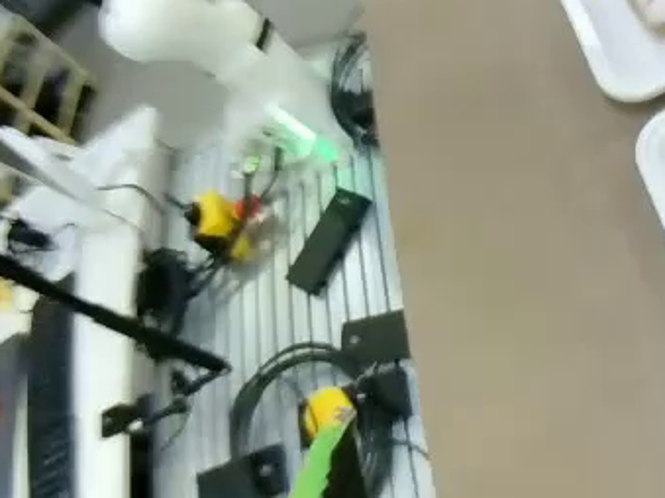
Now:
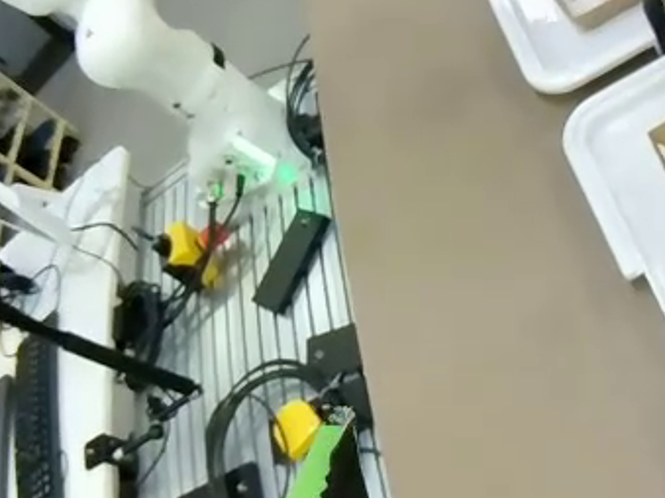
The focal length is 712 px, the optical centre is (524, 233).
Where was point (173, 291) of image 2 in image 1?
[201, 261]
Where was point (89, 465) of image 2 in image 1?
[105, 434]
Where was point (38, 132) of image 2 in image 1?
[56, 79]
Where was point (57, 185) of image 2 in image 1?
[75, 136]
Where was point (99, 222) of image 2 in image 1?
[124, 184]
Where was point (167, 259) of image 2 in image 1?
[198, 229]
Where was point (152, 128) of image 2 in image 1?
[181, 87]
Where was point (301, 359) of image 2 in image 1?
[334, 344]
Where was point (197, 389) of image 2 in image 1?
[224, 367]
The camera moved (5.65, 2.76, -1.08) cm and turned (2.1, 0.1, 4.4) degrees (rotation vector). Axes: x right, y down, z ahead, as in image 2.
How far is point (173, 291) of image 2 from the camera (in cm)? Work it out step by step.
Match in image 1: (201, 261)
Lens distortion: too large to triangulate
Depth by eye ≈ 102.9 cm
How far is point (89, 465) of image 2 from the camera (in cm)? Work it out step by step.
Match in image 1: (105, 434)
Lens distortion: too large to triangulate
Depth by eye ≈ 82.1 cm
